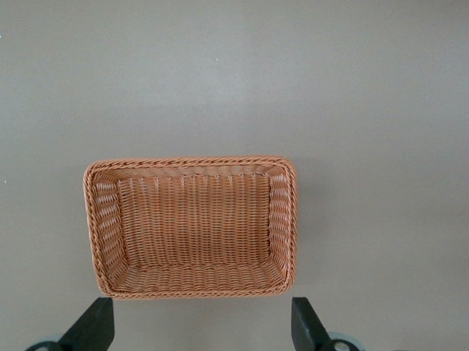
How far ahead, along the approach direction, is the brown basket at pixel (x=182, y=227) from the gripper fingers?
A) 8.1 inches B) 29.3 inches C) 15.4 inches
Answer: C
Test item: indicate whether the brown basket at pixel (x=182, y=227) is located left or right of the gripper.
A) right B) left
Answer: B
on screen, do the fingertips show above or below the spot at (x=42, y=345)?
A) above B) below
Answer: A
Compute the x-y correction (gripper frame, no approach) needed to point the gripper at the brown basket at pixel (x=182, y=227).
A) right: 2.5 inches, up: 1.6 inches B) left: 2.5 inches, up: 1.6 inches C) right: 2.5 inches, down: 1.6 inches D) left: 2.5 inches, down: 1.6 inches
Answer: D
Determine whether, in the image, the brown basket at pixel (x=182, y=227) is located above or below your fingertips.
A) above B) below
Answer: A
